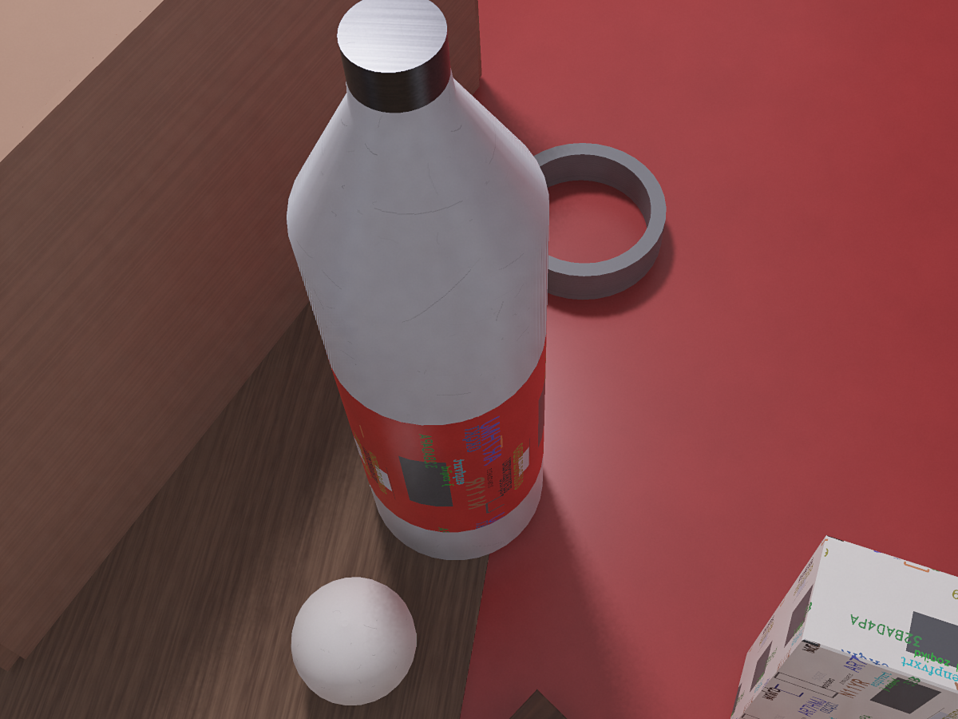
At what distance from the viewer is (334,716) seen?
0.518 meters

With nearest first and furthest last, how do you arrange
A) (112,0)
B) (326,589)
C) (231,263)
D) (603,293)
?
(112,0), (326,589), (231,263), (603,293)

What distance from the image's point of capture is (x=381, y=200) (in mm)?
328

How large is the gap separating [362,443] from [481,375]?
0.098 m

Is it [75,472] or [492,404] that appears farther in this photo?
[75,472]

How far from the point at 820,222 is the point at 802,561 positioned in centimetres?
20.8

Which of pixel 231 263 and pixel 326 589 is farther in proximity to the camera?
pixel 231 263

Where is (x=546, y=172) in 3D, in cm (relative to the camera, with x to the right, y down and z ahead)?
(3.9, -10.9, 64.9)

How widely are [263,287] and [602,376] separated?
18.7 centimetres

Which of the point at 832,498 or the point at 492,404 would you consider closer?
the point at 492,404

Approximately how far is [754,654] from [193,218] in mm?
315

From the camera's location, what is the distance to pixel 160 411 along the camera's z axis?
543 millimetres

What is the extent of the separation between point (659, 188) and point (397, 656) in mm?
301

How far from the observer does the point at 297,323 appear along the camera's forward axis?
0.624 m

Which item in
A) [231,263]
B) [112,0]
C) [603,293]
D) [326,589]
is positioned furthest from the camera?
[603,293]

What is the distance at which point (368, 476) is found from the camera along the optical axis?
51.6cm

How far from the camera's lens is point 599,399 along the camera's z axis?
59.5cm

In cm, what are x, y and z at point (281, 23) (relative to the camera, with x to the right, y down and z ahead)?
(-8.6, -14.7, 48.5)

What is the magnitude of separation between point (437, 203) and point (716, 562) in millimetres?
294

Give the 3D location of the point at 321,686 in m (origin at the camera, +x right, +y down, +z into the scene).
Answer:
(-0.069, 0.143, 0.486)

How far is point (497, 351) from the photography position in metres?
0.384

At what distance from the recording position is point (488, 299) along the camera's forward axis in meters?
0.352

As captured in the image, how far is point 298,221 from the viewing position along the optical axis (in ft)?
1.177
